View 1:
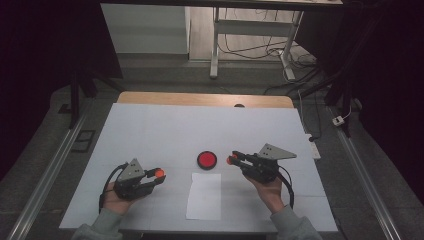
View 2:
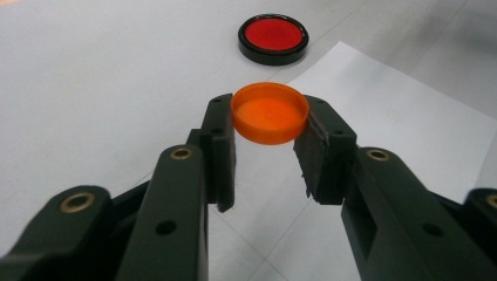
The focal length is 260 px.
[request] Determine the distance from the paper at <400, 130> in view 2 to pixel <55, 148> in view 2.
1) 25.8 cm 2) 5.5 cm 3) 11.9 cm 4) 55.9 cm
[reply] 1) 25.8 cm
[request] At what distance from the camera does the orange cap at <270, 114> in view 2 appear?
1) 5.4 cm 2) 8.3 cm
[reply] 2) 8.3 cm
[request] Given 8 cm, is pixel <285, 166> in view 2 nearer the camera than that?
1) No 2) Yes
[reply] 1) No
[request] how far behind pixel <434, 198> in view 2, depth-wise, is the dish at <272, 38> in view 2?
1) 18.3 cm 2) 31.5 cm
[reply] 1) 18.3 cm
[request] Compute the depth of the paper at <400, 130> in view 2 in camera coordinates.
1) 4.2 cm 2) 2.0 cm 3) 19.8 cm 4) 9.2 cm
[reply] 3) 19.8 cm
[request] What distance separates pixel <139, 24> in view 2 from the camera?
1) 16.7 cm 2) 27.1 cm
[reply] 2) 27.1 cm
